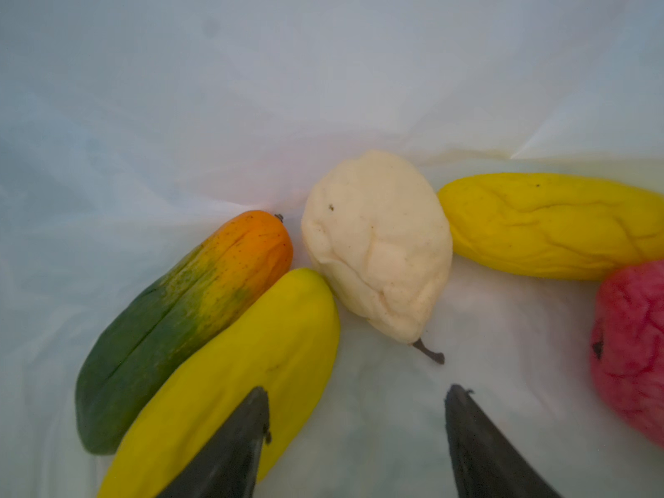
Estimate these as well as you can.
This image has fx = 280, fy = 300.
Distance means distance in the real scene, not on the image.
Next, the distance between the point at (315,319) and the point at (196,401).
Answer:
5.2 centimetres
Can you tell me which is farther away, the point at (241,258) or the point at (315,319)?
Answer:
the point at (241,258)
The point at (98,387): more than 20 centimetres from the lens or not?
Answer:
no
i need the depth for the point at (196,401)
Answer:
11.2 centimetres
